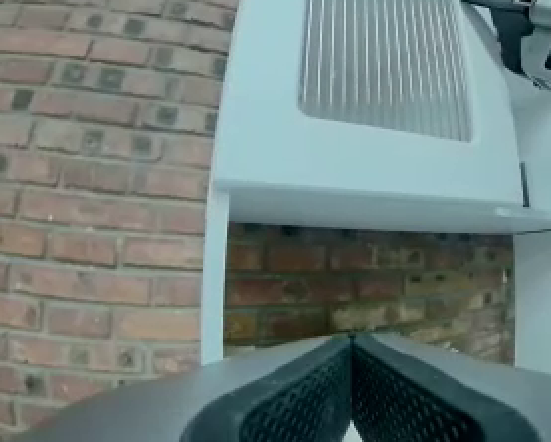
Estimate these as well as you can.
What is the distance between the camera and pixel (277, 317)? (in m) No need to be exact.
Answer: About 0.54 metres from the camera.
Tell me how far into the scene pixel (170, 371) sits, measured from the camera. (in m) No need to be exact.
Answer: It's 0.49 metres away.
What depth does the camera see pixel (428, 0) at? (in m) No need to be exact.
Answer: Looks like 0.28 metres.
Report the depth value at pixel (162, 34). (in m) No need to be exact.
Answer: Its depth is about 0.53 metres.
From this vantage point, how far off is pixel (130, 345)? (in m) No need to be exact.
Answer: Close to 0.48 metres.
